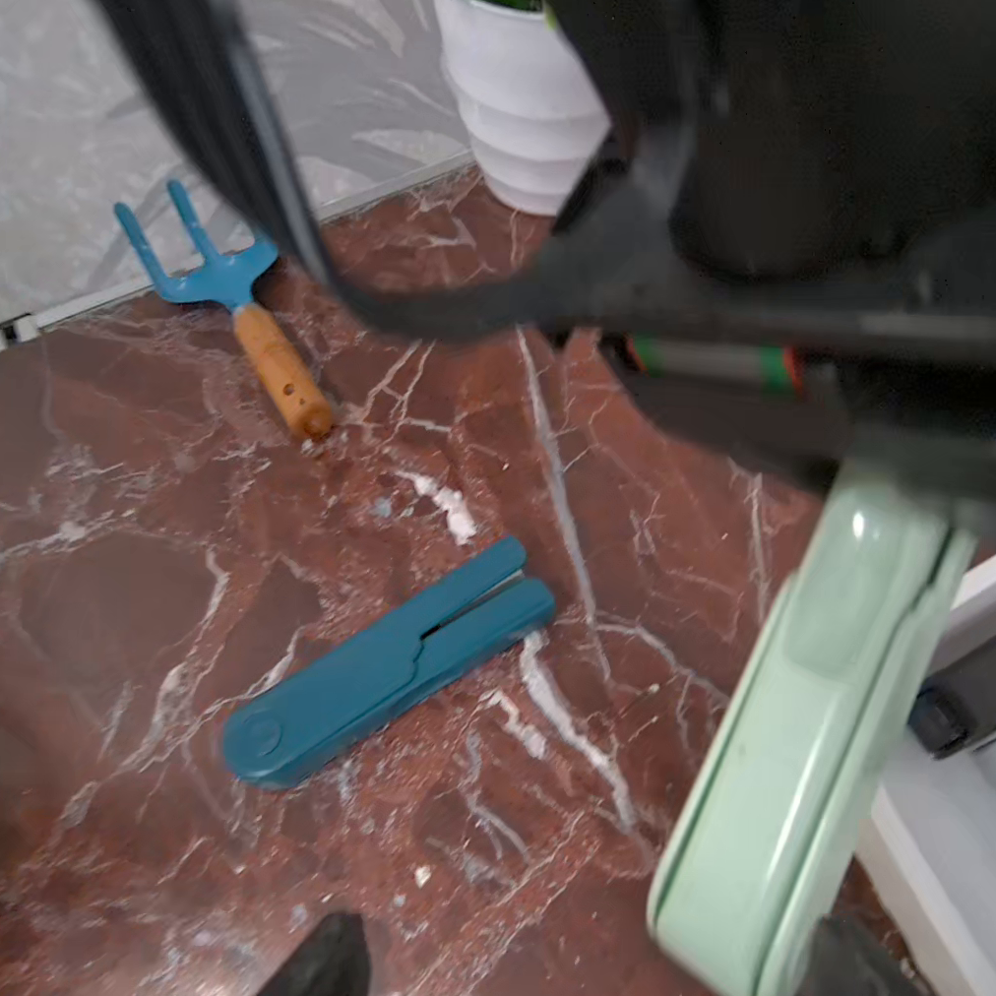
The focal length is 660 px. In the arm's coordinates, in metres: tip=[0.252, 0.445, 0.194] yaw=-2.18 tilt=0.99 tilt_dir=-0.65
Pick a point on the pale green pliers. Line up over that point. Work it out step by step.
Pale green pliers: at (792, 743)
Going straight down, the gripper lands at: (554, 965)
Gap right in the image ≈ 0.040 m
Gap up in the image ≈ 0.032 m
Image right, in the arm's axes = (cos(yaw), sin(yaw)) = (cos(-2.18), sin(-2.18)) = (-0.572, -0.820)
Image up, in the arm's axes = (-sin(yaw), cos(yaw)) = (0.820, -0.572)
Move = gap right × image right + gap up × image up = 0.040 × (-0.572, -0.820) + 0.032 × (0.820, -0.572) = (0.003, -0.051) m
Target = tip + move = (0.252, 0.445) + (0.003, -0.051) = (0.255, 0.394) m
Length of the move = √(0.003² + (-0.051)²) = 0.051 m
Lined up before the move (within 0.02 m)? 0.051 ≥ 0.02, so no
